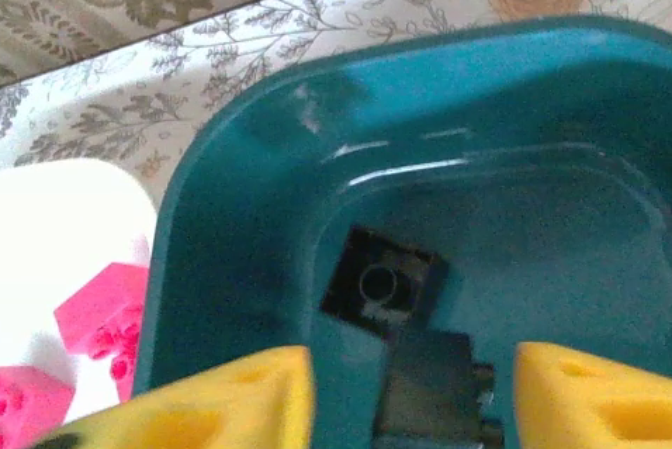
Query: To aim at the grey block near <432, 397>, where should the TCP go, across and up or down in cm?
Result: right: 0.3 centimetres and down: 0.4 centimetres
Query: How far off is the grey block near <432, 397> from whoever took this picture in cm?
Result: about 9.3 centimetres
